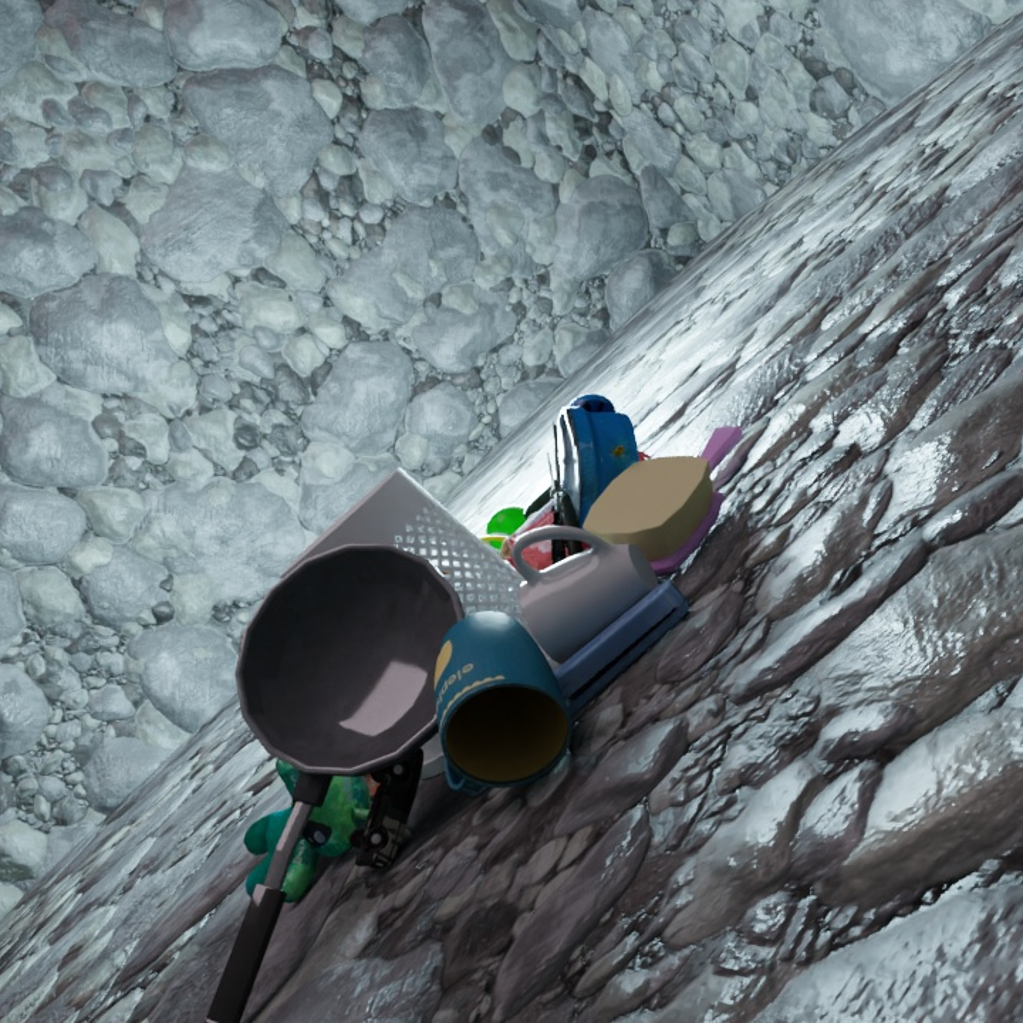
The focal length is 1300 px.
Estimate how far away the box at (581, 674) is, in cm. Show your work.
Opposite edges: (456, 789), (688, 605)
True size across the view ≈ 21.1 cm
Size in the image = √((688 - 456)² + (789 - 605)²) = 296 px
Depth = focal length · true size / size in the image = 1300 · 21.1 / 296 = 92.7 cm
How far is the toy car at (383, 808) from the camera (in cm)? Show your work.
Opposite edges: (411, 750), (381, 868)
True size across the view ≈ 9.0 cm
Size in the image = √((411 - 381)² + (868 - 750)²) = 122 px
Depth = focal length · true size / size in the image = 1300 · 9.0 / 122 = 95.9 cm
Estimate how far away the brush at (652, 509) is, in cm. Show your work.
Opposite edges: (738, 427), (651, 566)
True size across the view ≈ 13.7 cm
Size in the image = √((738 - 651)² + (566 - 427)²) = 164 px
Depth = focal length · true size / size in the image = 1300 · 13.7 / 164 = 108.6 cm
